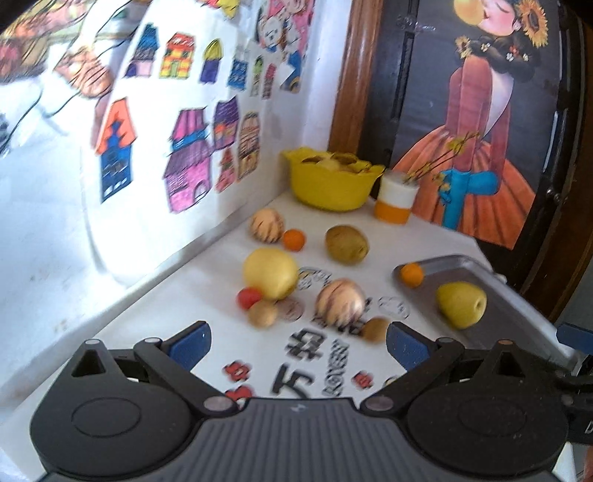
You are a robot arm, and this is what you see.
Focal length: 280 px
Operator: how far apart the kiwi at (x=346, y=244) and the yellow bowl at (x=333, y=185)
A rough figure will do.
Robot: 7 inches
Operator: Point (x=462, y=351) closer than the kiwi at (x=346, y=244)? Return a boolean.
Robot: True
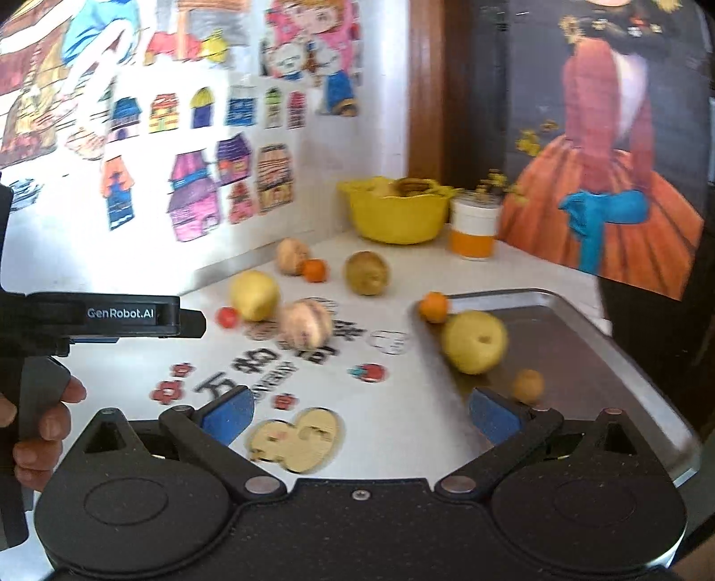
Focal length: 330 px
Operator: how far apart the yellow bowl at (x=395, y=219) and the shallow grey metal tray at (x=581, y=339)
A rough figure will do.
Robot: 13 inches
Operator: The yellow fruit at (x=254, y=295) closer than the small tan round fruit at (x=528, y=385)? Return a boolean.
Robot: False
